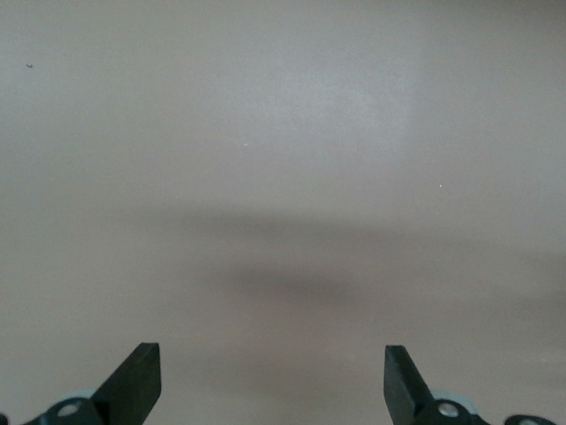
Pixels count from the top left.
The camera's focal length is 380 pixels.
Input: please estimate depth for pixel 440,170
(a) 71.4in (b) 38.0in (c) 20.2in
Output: c
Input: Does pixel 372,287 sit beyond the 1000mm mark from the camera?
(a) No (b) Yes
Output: a
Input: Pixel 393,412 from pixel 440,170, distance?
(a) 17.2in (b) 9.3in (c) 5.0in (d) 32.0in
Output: a
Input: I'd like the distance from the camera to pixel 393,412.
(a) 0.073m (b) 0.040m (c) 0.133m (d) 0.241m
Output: c
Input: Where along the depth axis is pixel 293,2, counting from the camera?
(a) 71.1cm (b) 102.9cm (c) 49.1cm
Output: c
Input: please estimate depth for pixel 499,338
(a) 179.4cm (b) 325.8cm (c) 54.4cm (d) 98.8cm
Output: c
